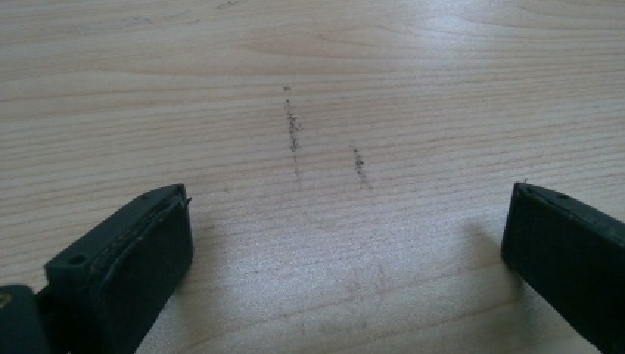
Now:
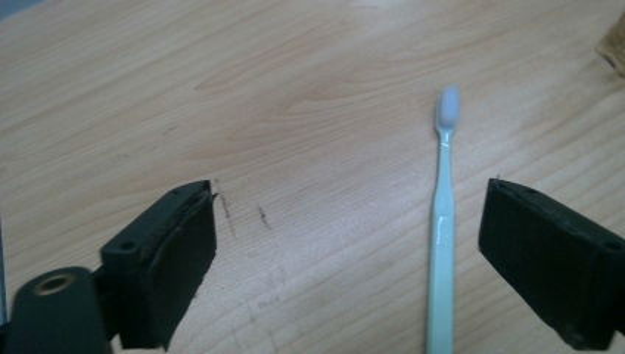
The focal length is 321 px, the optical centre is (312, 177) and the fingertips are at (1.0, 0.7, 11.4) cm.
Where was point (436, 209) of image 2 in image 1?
out of view
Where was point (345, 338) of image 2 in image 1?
out of view
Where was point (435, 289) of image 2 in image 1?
out of view
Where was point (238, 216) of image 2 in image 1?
[313, 151]
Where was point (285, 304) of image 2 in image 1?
[376, 340]
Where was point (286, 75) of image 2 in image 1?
out of view
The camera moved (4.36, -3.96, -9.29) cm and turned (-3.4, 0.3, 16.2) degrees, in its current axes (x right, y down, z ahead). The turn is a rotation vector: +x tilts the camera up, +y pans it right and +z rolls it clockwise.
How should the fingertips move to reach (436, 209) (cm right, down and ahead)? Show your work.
In image 1: out of view, so can't triangulate
Estimated depth ≈ 18.6 cm
Right of the camera = (x - centre x) × depth / focal length = (436 - 312) × 18.6 / 321 = 7.2 cm
Down from the camera = (y - centre y) × depth / focal length = (209 - 177) × 18.6 / 321 = 1.9 cm
Offset = (right, down, depth) - fingertips = (7.2, 1.9, 18.6) - (1.0, 0.7, 11.4) = (6.2, 1.2, 7.2) cm
Would the fingertips close on that exact spot? no
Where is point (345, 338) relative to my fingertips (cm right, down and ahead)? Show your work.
In image 1: out of view, so can't triangulate
Estimated depth ≈ 17.0 cm
Right of the camera = (x - centre x) × depth / focal length = (345 - 312) × 17.0 / 321 = 1.7 cm
Down from the camera = (y - centre y) × depth / focal length = (338 - 177) × 17.0 / 321 = 8.5 cm
Offset = (right, down, depth) - fingertips = (1.7, 8.5, 17.0) - (1.0, 0.7, 11.4) = (0.7, 7.8, 5.6) cm
Would the fingertips close on that exact spot? no
